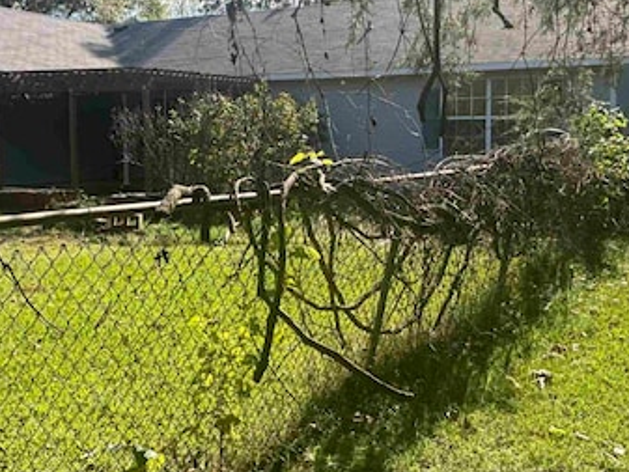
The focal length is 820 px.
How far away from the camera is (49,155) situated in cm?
1766

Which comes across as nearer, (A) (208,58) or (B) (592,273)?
(B) (592,273)

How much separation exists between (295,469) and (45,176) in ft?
49.5

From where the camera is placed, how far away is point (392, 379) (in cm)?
491

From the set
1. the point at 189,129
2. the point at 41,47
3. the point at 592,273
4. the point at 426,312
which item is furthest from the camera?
the point at 41,47

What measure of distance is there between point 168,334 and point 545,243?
12.4 feet

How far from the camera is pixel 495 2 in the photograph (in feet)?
11.0

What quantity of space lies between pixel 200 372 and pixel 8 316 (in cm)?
406

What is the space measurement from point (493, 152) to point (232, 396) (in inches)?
160

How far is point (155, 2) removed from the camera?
92.9 feet

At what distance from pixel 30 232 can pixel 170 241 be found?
2.43 metres

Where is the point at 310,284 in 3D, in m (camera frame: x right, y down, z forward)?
(-0.03, 0.27, 4.58)

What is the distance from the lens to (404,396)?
4.59 metres

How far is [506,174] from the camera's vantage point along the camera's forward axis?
6.39 m

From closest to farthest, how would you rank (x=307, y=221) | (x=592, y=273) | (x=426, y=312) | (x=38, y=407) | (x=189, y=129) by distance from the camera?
(x=307, y=221), (x=38, y=407), (x=426, y=312), (x=592, y=273), (x=189, y=129)

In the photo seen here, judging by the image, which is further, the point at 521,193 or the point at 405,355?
the point at 521,193

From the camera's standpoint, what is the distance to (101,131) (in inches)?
735

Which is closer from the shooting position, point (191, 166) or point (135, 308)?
point (135, 308)

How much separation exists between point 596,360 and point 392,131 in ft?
40.2

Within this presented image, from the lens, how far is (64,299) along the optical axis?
713 cm

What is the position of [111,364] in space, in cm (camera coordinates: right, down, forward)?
(-133, 84, 532)

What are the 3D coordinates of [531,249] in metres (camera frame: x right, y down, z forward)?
(1.88, 0.10, 7.35)

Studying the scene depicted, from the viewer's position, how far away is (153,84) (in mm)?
15349
